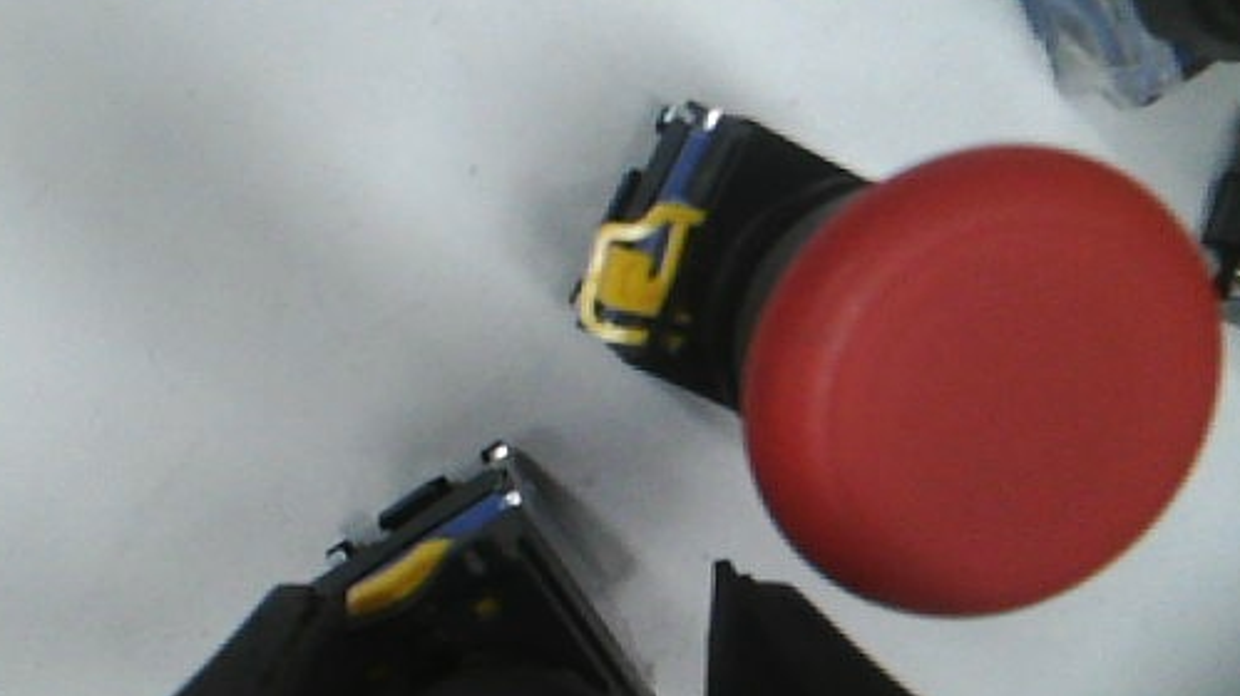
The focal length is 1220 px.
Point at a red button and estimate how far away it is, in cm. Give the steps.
Position in the image: (987, 349)
Opposite edges: (806, 556), (1160, 202)
Span in pixels = sqrt((1160 - 806)^2 + (556 - 202)^2) = 501 px
True span ≈ 3.7 cm
Depth = focal length * true span / span in pixels = 1220 * 3.7 / 501 = 9.0 cm
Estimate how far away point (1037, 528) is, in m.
0.098
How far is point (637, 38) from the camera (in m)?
0.158
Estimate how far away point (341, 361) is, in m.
0.163
